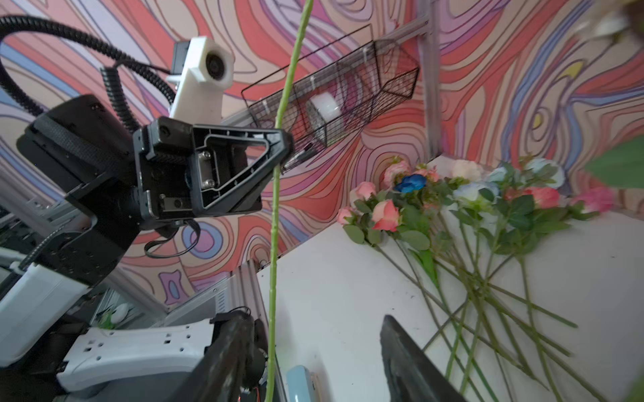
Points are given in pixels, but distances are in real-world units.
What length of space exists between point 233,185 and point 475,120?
74.9 cm

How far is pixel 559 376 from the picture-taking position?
30.5 cm

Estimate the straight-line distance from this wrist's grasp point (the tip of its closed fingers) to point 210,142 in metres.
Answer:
0.145

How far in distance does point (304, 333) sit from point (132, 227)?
0.384 meters

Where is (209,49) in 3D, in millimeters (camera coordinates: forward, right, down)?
(189, -83, -119)

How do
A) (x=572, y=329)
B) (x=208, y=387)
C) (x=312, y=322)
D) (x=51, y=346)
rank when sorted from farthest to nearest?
(x=312, y=322), (x=572, y=329), (x=51, y=346), (x=208, y=387)

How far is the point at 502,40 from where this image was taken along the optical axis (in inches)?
20.17

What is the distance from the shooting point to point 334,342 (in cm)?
44.3

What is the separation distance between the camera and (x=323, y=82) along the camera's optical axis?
0.563 metres

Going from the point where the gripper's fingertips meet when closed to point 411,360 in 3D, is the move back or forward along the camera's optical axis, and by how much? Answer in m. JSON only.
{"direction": "back", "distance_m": 0.027}

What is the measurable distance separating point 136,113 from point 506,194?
32.01 inches

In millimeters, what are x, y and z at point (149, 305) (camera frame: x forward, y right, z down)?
(640, -452, 279)

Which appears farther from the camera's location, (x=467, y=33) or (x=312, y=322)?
(x=467, y=33)

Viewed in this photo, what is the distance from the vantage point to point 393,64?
0.629 m

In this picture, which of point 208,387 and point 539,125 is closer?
point 208,387

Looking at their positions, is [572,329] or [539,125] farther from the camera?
[539,125]

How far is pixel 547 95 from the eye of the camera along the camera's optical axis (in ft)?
1.596

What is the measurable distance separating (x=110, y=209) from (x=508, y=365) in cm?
54.5

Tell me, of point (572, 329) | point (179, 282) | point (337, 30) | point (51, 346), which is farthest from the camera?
point (179, 282)

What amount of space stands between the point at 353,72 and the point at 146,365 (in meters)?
0.684

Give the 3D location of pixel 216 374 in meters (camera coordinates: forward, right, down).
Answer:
(0.067, -0.027, 0.048)

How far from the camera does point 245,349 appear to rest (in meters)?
0.094

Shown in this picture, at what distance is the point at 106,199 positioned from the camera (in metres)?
0.215

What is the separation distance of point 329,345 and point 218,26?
0.651 meters

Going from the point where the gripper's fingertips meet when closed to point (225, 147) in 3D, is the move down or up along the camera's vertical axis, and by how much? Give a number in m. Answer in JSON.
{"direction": "up", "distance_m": 0.091}

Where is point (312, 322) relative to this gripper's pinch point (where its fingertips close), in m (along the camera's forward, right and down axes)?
(0.396, 0.009, 0.198)

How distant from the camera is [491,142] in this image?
2.080ft
